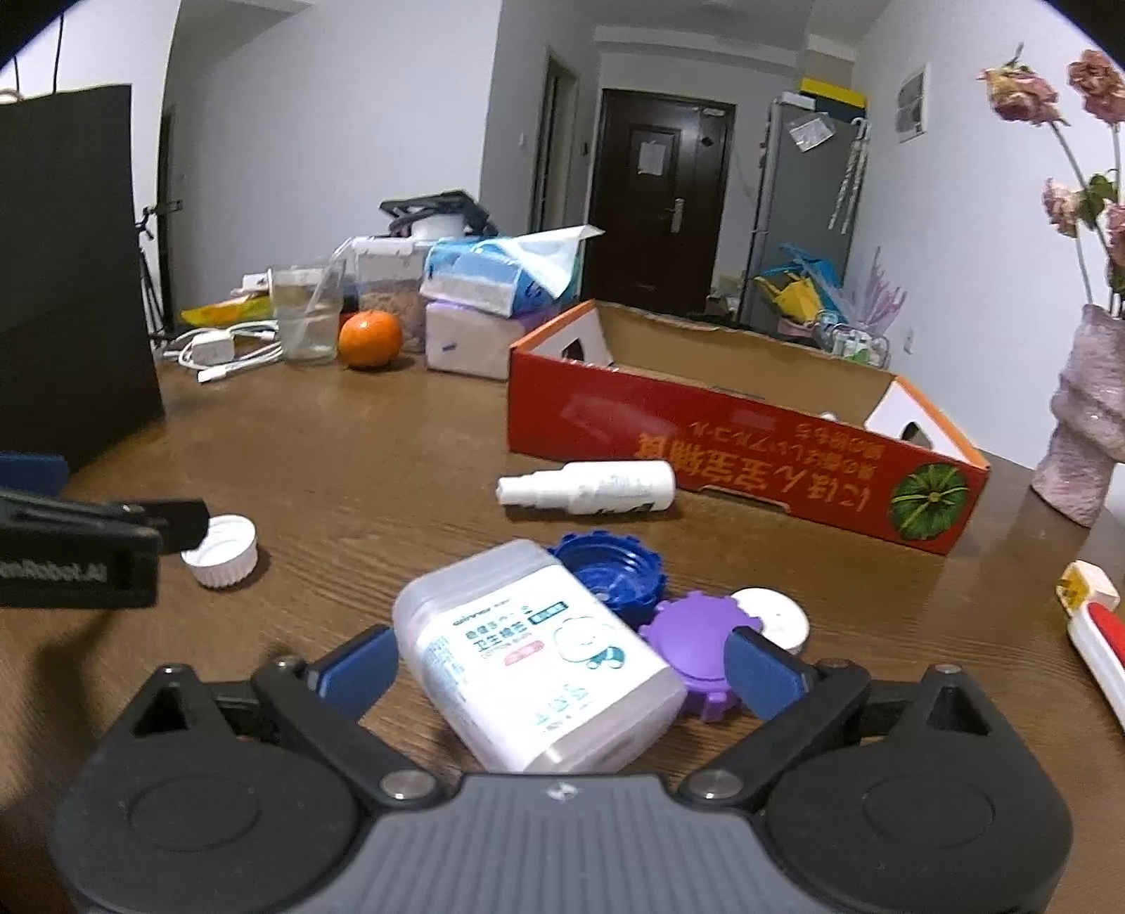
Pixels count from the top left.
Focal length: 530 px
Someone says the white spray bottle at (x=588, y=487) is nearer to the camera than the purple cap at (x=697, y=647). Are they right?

No.

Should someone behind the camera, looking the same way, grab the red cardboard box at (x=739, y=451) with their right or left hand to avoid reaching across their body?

Right.

